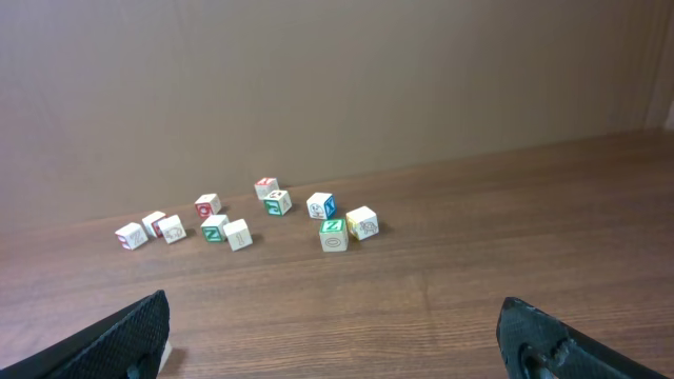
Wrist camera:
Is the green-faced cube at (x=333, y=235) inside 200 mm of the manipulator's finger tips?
nope

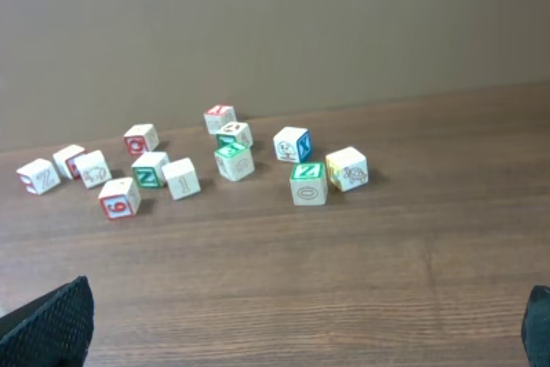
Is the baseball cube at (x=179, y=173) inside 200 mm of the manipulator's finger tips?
nope

